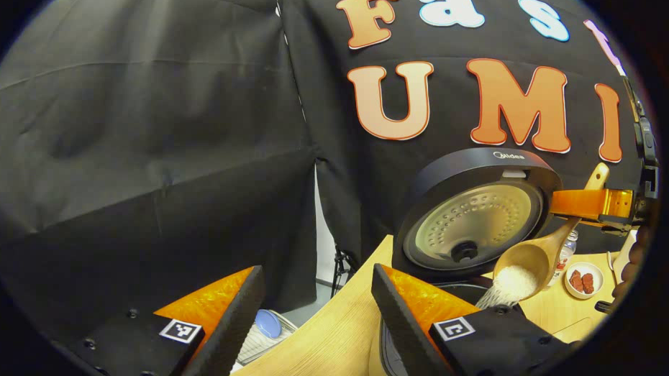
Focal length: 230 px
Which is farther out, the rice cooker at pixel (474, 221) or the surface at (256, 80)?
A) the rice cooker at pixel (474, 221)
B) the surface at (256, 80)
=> B)
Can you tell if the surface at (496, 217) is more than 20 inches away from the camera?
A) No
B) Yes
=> A)
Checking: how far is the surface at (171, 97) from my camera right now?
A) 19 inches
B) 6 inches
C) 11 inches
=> A)
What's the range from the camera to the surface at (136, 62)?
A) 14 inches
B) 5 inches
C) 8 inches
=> A)
